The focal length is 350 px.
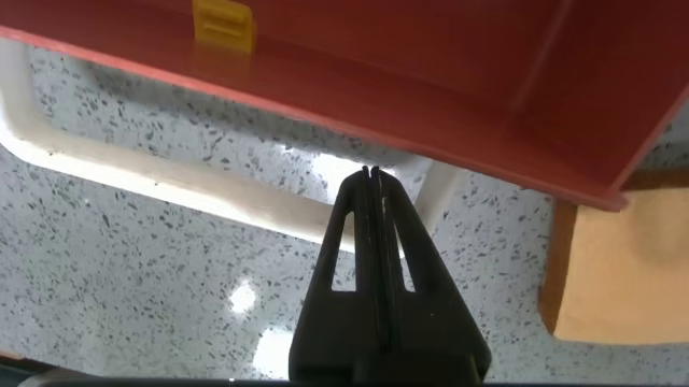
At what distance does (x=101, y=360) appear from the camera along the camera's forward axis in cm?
24.8

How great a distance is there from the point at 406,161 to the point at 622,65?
7.7 cm

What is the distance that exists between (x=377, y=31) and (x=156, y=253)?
0.159 metres

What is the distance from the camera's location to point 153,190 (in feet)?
0.401

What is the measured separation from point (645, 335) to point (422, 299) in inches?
5.81

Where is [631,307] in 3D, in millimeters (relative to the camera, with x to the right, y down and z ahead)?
(124, 47, 148)

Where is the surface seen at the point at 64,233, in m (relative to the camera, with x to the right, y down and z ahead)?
(-0.153, 0.020, 0.190)

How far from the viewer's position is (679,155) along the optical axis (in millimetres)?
135

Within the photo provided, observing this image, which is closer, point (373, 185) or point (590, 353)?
point (373, 185)

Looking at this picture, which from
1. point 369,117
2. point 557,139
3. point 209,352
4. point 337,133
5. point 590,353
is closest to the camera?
point 369,117

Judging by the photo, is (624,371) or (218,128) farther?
(624,371)

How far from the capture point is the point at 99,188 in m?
0.173

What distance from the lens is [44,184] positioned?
0.175m

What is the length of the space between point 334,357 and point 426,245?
0.039 meters

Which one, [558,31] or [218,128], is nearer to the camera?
[558,31]

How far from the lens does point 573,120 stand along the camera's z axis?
10.7cm

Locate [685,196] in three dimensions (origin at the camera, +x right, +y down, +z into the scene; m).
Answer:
(0.121, 0.000, 0.122)

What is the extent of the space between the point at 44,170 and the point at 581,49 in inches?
9.17

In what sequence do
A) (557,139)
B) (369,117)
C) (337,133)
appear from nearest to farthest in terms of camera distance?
1. (369,117)
2. (557,139)
3. (337,133)

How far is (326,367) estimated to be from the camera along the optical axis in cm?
6.4

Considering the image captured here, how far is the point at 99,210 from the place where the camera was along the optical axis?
0.590 ft

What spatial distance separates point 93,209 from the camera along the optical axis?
0.180 meters

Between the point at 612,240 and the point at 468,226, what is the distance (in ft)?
0.176
